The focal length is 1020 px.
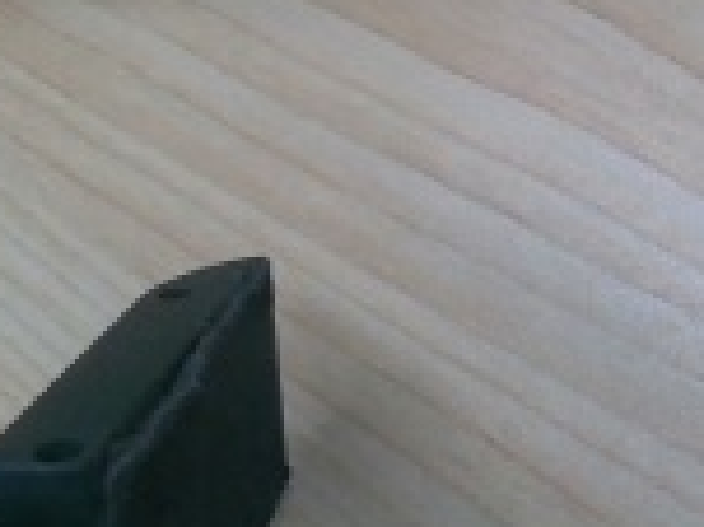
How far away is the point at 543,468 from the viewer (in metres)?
0.10

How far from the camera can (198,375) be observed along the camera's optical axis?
74mm

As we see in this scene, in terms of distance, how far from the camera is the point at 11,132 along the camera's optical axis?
0.451 feet

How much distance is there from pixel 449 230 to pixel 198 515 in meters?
0.06

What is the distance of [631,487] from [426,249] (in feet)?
0.12

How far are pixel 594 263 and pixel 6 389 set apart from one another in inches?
2.62

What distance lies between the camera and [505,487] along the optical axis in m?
0.10

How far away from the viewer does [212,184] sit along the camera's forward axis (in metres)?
0.13

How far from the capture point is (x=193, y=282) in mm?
88

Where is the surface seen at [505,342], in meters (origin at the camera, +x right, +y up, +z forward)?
(0.017, -0.009, 0.112)

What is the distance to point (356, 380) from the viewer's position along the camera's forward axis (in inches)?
4.46

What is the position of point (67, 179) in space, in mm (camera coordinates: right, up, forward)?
(-34, 10, 133)

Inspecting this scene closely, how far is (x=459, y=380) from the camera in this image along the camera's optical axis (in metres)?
0.11

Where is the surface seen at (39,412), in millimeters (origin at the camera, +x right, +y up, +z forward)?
(-19, -9, 69)

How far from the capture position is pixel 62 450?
0.216 feet

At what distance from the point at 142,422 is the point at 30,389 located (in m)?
0.06
